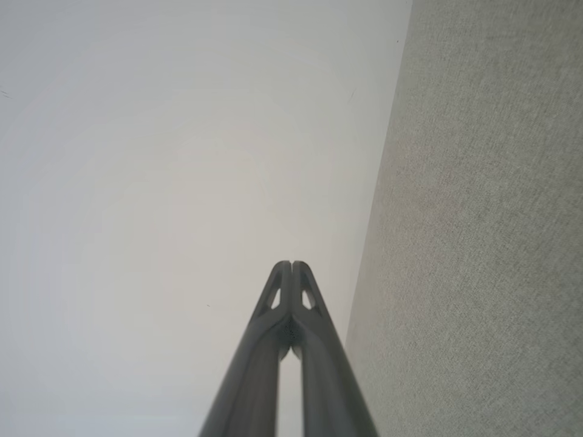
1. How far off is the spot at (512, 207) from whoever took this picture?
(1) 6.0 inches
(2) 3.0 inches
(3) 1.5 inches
(1) 6.0 inches
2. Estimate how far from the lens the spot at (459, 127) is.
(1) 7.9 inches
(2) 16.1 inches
(1) 7.9 inches
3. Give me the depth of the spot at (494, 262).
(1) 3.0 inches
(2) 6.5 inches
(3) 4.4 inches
(2) 6.5 inches
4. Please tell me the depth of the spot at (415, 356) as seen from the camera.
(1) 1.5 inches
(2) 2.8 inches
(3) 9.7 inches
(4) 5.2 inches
(3) 9.7 inches
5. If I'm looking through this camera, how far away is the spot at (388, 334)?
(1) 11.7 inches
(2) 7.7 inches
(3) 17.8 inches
(1) 11.7 inches
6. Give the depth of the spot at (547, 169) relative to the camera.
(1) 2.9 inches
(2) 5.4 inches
(2) 5.4 inches
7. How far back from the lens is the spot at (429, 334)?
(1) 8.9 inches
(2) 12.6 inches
(1) 8.9 inches
